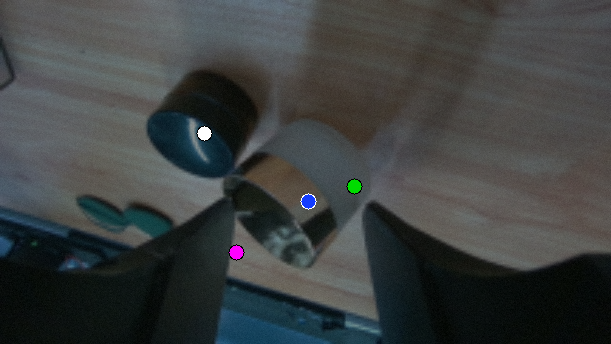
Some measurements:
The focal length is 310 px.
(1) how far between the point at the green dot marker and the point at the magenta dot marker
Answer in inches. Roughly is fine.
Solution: 9 in.
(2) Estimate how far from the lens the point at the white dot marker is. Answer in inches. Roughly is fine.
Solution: 5 in.
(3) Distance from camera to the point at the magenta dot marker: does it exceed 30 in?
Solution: No.
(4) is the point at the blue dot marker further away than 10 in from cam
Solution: No.
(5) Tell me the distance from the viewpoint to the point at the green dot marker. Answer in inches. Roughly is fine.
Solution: 5 in.
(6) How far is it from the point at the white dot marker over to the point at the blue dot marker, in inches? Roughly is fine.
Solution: 2 in.
